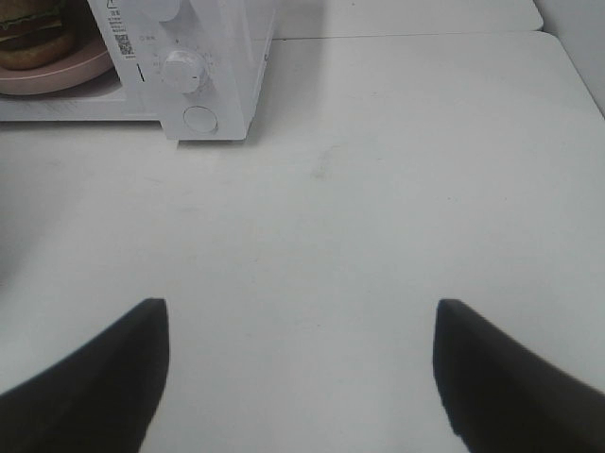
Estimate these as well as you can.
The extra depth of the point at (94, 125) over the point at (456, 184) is 10.4 centimeters.
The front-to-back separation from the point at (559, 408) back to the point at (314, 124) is 49.5 centimeters.
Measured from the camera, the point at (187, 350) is 38.4 centimeters away.
